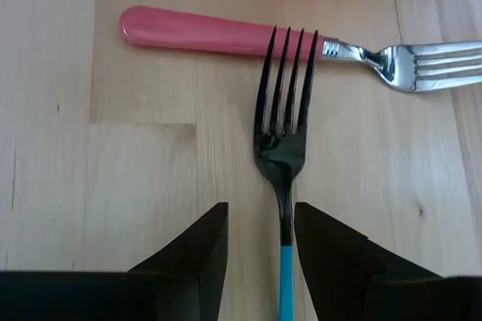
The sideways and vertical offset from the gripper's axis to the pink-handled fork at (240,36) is 0.7 cm left and 6.6 cm up.
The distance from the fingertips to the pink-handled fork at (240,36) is 8.4 cm.
